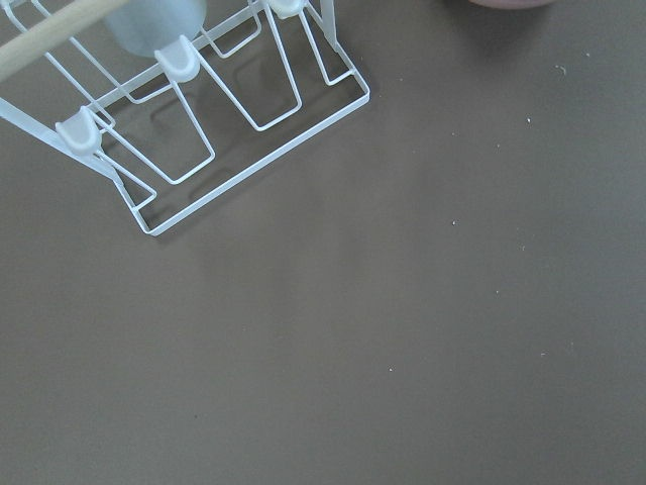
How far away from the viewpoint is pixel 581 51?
406 mm

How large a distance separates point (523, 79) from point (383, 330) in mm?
249

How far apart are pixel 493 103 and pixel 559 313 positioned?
0.608ft

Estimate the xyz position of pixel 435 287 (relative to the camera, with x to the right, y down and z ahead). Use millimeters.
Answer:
(93, 35, 390)

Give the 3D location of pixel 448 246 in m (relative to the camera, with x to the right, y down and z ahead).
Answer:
(0.105, 0.001, 0.393)

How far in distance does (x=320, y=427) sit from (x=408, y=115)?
10.77 inches

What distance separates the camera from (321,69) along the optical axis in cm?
40.2

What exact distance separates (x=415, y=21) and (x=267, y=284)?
10.52 inches

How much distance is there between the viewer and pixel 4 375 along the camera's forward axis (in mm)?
404

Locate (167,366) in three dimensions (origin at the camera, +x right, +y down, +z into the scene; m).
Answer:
(-0.132, 0.102, 0.396)

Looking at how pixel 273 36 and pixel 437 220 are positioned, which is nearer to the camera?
pixel 437 220

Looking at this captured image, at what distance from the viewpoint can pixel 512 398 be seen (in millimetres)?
375

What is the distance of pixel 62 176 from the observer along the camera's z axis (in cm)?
42.3

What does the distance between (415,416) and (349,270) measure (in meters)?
0.129

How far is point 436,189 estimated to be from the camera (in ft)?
1.312

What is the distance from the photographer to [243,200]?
409mm

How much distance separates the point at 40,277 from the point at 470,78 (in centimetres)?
41.6

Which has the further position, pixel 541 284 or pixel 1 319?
pixel 1 319

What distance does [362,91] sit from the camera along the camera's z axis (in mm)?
414

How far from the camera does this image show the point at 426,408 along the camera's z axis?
37.8 cm
